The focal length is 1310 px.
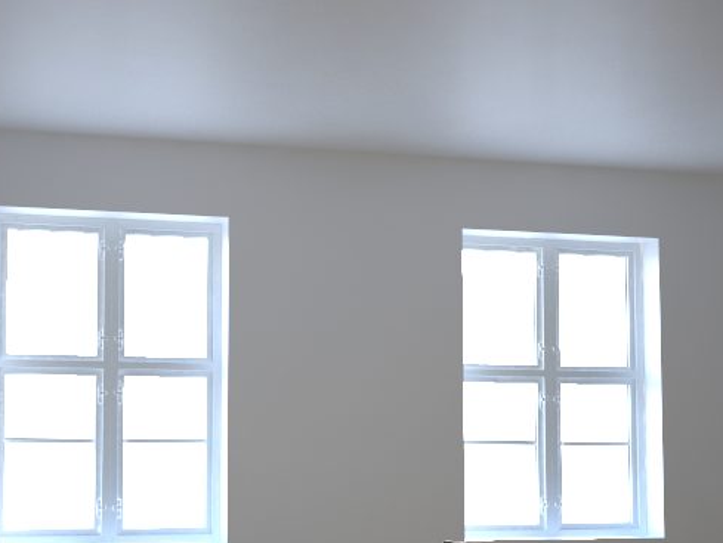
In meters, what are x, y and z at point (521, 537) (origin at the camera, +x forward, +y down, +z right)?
(7.33, 1.50, 0.90)

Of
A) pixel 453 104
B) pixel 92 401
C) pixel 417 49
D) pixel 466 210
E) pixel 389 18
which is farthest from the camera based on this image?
pixel 466 210

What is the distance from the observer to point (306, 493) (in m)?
6.83

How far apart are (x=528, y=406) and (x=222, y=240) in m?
2.00

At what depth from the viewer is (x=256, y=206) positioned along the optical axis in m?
6.99

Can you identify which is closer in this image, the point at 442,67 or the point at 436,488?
the point at 442,67

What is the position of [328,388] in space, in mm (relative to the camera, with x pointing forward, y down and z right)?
(6950, 622, -173)

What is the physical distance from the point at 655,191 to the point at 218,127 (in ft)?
8.66

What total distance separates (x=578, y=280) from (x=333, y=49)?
284 cm

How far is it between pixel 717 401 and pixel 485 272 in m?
1.53

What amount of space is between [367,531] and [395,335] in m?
1.07

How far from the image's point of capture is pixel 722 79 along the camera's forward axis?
592cm

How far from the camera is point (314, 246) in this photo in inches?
277

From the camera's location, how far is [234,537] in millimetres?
6687

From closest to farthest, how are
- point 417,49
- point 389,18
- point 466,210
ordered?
point 389,18 < point 417,49 < point 466,210

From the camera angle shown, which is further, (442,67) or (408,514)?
(408,514)

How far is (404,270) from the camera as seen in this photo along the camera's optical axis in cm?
717

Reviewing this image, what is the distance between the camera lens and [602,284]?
25.5ft

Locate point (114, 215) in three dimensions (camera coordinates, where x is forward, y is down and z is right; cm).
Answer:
(685, -29, -129)

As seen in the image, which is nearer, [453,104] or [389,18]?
[389,18]

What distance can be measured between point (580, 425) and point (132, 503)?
8.61ft

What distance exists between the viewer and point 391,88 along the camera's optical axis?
19.7 ft

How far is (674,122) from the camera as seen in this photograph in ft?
21.7
